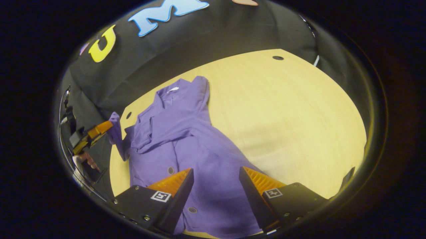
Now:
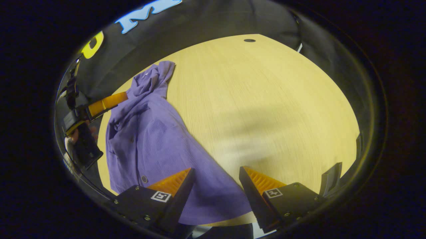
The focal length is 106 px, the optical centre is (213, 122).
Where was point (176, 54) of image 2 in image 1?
[204, 68]
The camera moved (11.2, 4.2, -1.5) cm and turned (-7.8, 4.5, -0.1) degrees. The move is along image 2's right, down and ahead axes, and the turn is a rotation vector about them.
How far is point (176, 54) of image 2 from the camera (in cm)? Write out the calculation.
Match in image 1: (204, 68)
Lens distortion: too large to triangulate
Depth ~ 41.7 cm
